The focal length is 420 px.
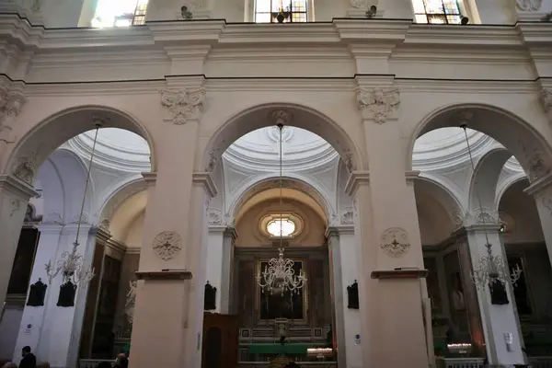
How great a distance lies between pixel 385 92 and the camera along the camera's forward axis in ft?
24.6

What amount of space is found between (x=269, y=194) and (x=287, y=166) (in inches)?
130

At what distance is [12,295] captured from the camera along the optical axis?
12492 mm

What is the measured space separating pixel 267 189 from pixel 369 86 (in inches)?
302

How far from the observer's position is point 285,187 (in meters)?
14.6

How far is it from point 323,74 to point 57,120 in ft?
16.4

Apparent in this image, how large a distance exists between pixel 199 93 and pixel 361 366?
7.95 metres

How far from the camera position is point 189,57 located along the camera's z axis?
25.8ft

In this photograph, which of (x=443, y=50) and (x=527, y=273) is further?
(x=527, y=273)

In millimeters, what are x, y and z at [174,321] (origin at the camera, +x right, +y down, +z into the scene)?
(-1526, 2065, 6332)

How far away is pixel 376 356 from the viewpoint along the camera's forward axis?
623 centimetres

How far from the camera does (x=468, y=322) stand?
39.4 ft

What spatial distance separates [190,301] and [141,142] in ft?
25.5

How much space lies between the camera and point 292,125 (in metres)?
8.17

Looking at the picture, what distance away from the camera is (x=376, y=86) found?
7523mm

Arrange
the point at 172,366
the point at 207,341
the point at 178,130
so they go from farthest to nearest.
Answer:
the point at 207,341 > the point at 178,130 > the point at 172,366

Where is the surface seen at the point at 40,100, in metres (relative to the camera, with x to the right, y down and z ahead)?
(-4.41, -1.56, 7.88)

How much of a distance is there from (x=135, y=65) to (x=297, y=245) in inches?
412

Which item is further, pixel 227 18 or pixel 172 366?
pixel 227 18

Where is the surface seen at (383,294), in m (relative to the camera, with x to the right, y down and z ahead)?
(1.63, 1.68, 6.41)

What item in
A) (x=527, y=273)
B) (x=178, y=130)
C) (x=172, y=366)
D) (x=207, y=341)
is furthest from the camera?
(x=527, y=273)

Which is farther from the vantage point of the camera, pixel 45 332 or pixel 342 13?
pixel 45 332

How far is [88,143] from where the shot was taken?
1195cm
